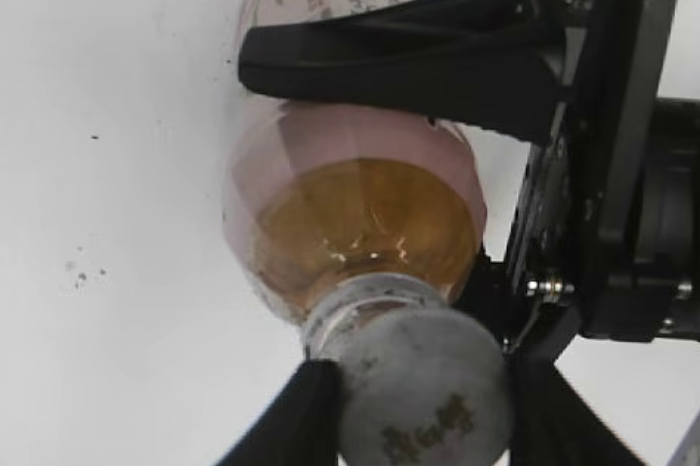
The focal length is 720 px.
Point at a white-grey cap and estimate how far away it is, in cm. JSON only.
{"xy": [426, 401], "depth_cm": 11.0}
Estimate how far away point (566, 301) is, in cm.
18.4
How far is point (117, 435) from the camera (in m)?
0.42
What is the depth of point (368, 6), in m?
0.22
